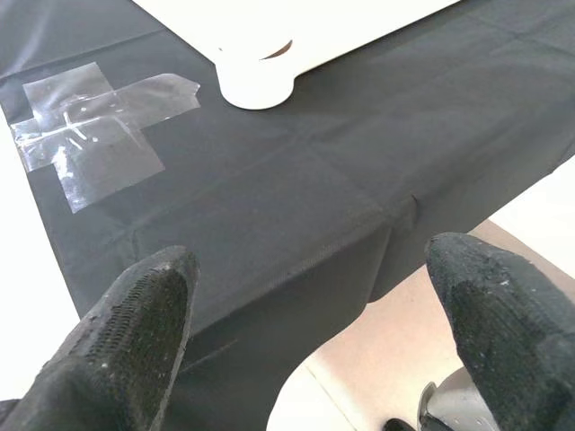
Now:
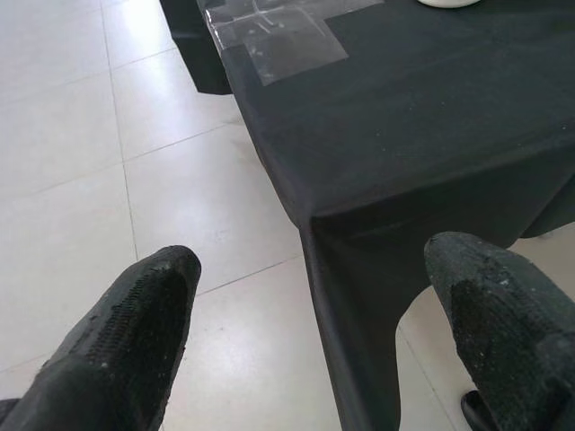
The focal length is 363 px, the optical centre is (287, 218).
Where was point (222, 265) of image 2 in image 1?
hidden
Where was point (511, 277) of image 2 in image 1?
on the gripper
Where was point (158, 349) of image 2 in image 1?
on the gripper
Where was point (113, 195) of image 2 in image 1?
out of view
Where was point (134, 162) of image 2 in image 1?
out of view
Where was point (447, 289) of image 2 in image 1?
on the gripper
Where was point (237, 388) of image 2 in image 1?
out of view
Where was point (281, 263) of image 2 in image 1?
hidden
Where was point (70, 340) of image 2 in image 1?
on the gripper
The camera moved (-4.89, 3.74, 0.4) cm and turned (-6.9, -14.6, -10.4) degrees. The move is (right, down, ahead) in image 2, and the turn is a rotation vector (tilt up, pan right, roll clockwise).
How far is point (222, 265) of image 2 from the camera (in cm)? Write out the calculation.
Match in image 1: hidden, so can't triangulate
Depth by eye ~ 91.1 cm
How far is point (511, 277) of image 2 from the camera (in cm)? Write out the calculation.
Match in image 1: it moves with the camera, so can't triangulate
Depth by eye ~ 6.9 cm
